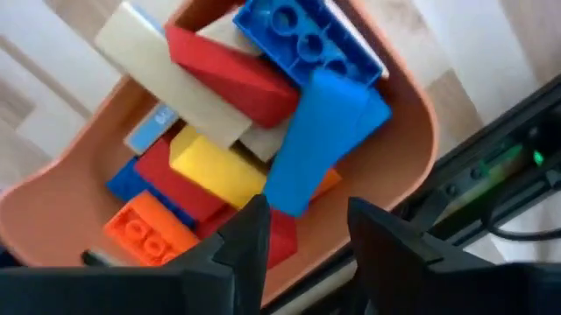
Input: Give the depth of the orange tray at [412, 131] relative to the camera. Answer in cm. Return JSON.
Output: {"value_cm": 14.8}
Input: distance pixel [144, 14] and the orange tray at [412, 131]
Answer in cm. Return JSON.
Output: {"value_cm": 13.9}
Input: Between pixel [458, 255] and pixel [380, 58], which is nearer the lens? Return JSON.
Output: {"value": "pixel [458, 255]"}
Input: I'd like the distance from the camera to pixel [144, 14]. Answer in cm. Return JSON.
Output: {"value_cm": 12.3}
Input: Say how far pixel [217, 23] is from pixel [361, 44]. Answer in cm. Return JSON.
Output: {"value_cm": 6.8}
Input: Between pixel [29, 169] and pixel [217, 23], which is further from where the shot was taken? Return JSON.
Output: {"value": "pixel [29, 169]"}
